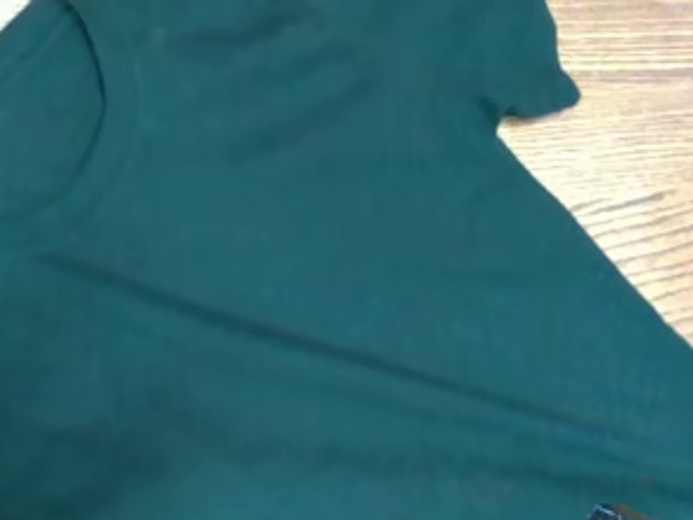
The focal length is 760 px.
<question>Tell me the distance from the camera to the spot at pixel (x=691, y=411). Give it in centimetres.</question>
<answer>54.8</answer>
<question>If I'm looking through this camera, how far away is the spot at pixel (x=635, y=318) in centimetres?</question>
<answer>54.4</answer>
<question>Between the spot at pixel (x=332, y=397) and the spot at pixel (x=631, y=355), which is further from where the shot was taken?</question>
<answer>spot at pixel (x=631, y=355)</answer>
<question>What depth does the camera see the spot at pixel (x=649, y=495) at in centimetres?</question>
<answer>52.4</answer>
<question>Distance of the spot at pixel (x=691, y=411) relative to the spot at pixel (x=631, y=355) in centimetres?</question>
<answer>5.7</answer>
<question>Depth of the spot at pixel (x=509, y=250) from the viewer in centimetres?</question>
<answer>52.0</answer>
